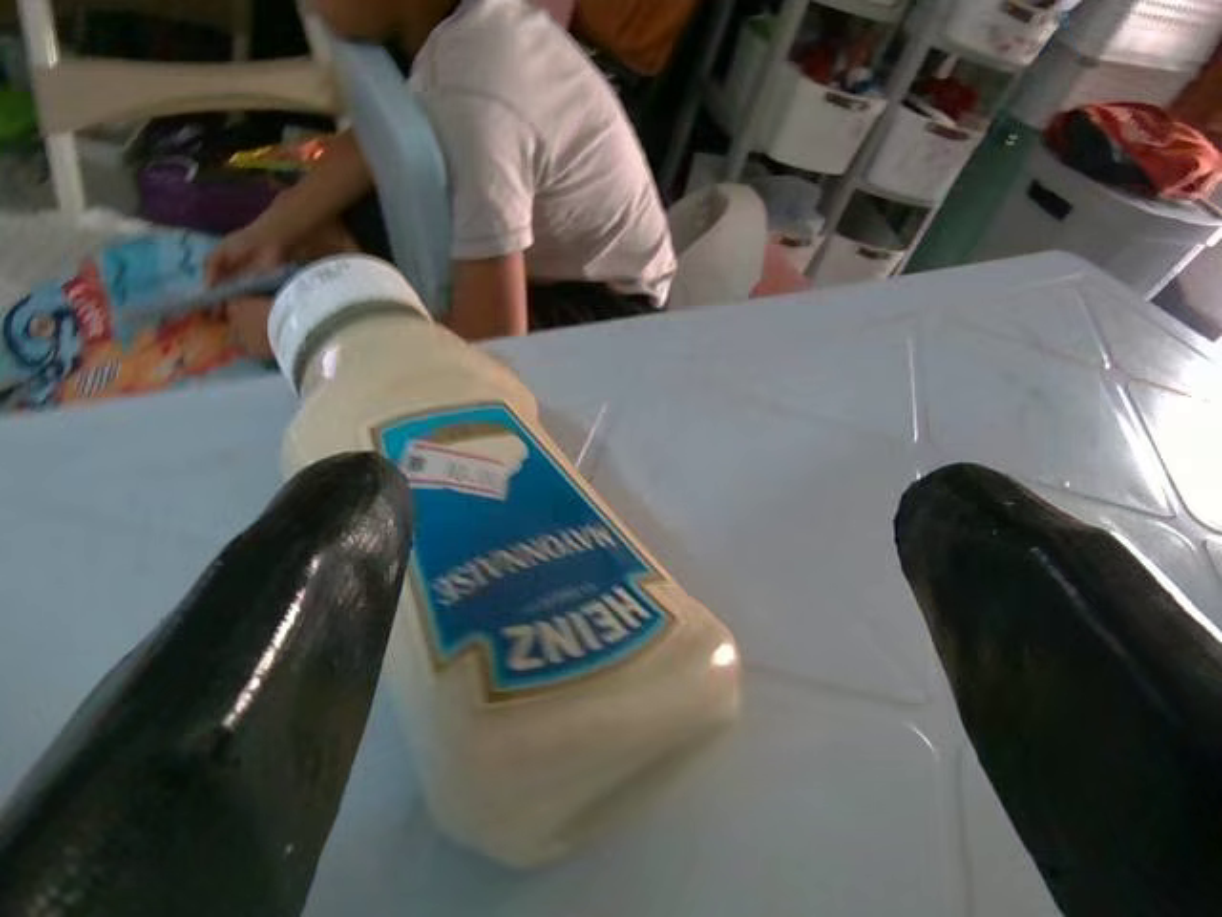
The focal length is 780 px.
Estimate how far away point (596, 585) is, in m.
0.14
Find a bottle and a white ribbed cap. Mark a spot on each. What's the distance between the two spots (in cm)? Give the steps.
Bottle: pixel (554, 667), depth ≈ 12.4 cm
White ribbed cap: pixel (340, 281), depth ≈ 19.4 cm
Offset in the image plane ≈ 9.7 cm
Depth offset = 19.4 − 12.4 = 7.0 cm
Distance = √(offset in the image plane² + depth offset²) = √(9.7² + 7.0²) = 12.0 cm
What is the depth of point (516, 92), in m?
0.71
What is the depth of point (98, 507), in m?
0.16
